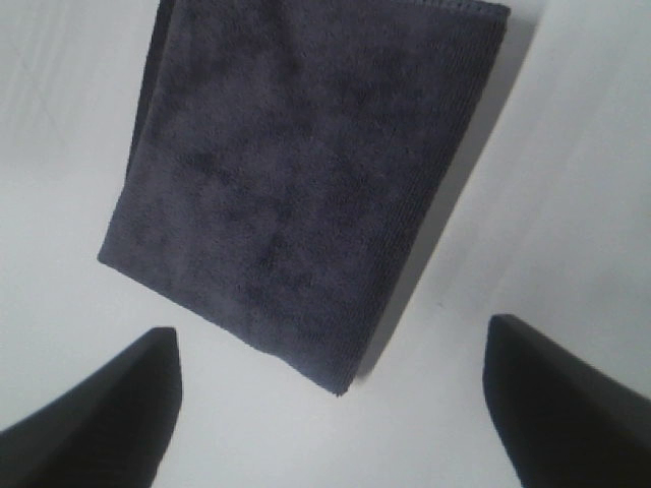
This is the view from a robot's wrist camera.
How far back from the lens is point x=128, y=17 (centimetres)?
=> That's 28.3 cm.
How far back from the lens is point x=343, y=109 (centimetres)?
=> That's 20.7 cm.
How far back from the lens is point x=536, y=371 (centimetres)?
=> That's 9.5 cm.
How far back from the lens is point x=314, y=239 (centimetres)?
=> That's 21.6 cm.
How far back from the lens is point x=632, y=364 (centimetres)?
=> That's 18.7 cm.
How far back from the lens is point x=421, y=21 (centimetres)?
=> That's 19.0 cm.
